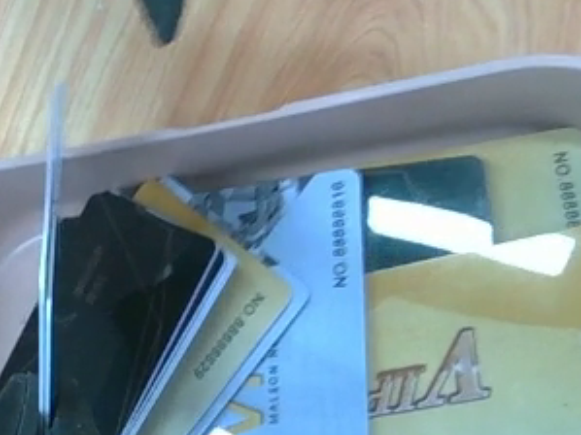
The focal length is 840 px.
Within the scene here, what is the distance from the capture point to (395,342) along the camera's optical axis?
7.73 inches

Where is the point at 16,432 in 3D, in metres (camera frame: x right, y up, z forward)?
(-0.036, -0.029, 0.106)

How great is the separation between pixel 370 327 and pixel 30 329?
90 mm

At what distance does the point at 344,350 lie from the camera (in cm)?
19.2

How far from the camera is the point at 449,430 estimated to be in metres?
0.190

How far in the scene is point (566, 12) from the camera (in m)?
0.237

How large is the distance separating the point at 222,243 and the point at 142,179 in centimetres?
3.1

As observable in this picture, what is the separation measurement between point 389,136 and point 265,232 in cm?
3.6

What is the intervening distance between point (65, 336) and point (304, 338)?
0.062 meters

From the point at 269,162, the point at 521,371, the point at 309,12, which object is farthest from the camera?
the point at 309,12

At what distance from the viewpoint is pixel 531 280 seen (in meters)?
0.196

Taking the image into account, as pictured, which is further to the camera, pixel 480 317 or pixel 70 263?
pixel 70 263

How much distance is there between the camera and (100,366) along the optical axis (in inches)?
7.75

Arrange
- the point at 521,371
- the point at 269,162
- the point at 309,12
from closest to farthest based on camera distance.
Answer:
the point at 521,371
the point at 269,162
the point at 309,12

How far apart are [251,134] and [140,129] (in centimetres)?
5.7

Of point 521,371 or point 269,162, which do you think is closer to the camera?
point 521,371

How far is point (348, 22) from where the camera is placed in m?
0.244

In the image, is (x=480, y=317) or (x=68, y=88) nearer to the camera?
(x=480, y=317)

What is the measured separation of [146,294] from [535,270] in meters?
0.085

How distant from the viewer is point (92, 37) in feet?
0.833

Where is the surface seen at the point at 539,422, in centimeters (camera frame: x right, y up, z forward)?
(5.0, -4.3, 18.8)

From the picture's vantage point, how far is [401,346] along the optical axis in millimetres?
196

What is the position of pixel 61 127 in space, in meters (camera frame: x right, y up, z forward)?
(-0.068, 0.027, 0.245)
